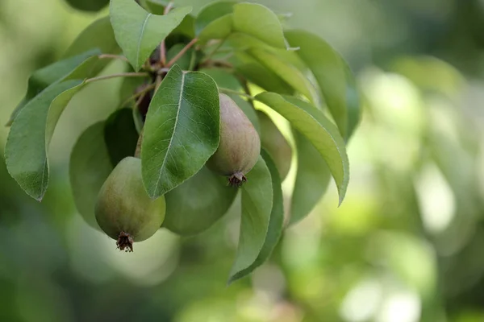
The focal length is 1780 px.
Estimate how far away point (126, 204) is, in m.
0.822
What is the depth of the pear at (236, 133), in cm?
82.7
